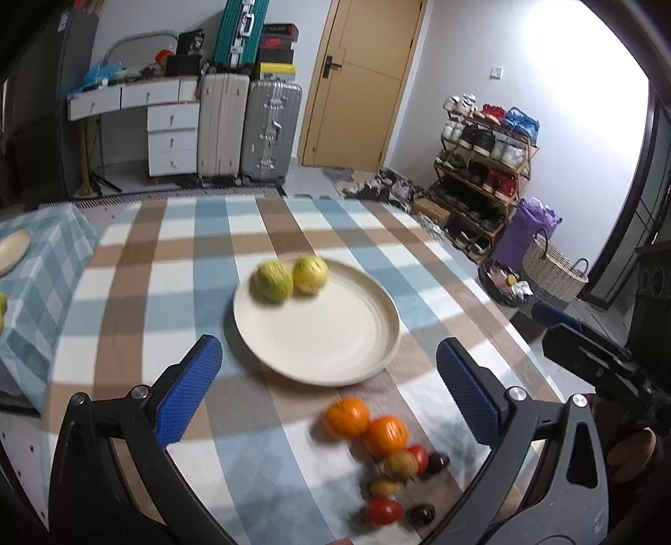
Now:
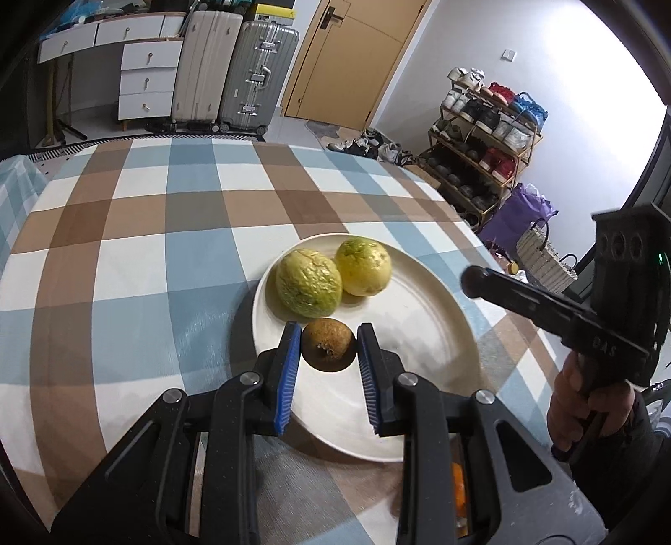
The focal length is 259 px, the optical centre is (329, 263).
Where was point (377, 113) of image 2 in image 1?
[389, 153]
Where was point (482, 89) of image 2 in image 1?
[475, 113]
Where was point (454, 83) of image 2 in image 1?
[450, 112]
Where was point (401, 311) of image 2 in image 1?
[344, 304]
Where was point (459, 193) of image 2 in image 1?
[468, 219]
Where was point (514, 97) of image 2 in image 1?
[505, 115]
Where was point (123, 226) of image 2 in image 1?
[165, 255]
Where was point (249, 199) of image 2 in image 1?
[248, 239]
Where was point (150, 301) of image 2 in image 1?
[182, 295]
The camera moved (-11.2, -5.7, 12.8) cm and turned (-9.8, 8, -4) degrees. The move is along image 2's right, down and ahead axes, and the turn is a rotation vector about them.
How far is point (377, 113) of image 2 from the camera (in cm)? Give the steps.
Same point in image 1: (389, 153)
Lens distortion: too large to triangulate
Depth by eye ~ 255.7 cm
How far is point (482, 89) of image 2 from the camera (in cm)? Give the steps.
Same point in image 1: (475, 113)
Lens distortion: too large to triangulate
Depth by eye ~ 125.5 cm
